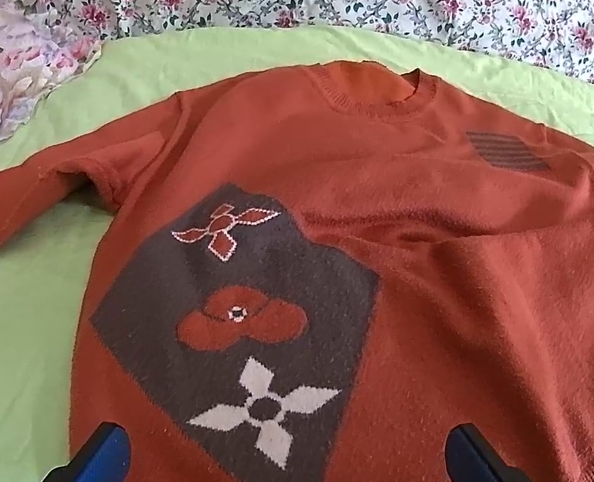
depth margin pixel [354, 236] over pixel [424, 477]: 119mm
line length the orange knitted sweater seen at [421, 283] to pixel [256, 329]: 104mm
